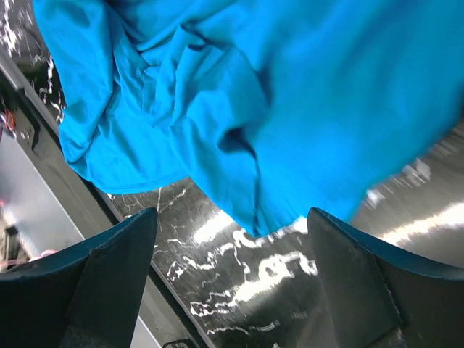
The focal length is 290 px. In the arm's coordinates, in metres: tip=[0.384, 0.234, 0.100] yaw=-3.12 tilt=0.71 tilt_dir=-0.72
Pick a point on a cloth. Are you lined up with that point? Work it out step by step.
Cloth: at (287, 105)
Spot straight below the gripper: (296, 161)
Offset right in the image ≈ -0.010 m
Offset up in the image ≈ 0.041 m
Image right, in the arm's axes = (cos(yaw), sin(yaw)) = (cos(-3.12), sin(-3.12)) = (-1.000, -0.022)
Image up, in the arm's axes = (-sin(yaw), cos(yaw)) = (0.022, -1.000)
Move = offset right · image right + offset up · image up = -0.010 · (-1.000, -0.022) + 0.041 · (0.022, -1.000) = (0.011, -0.041) m
Target = tip + move = (0.384, 0.234) + (0.011, -0.041) = (0.395, 0.193) m
Distance to move = √(0.011² + (-0.041)²) = 0.042 m
Lined up (within 0.02 m)? 0.042 ≥ 0.02, so no
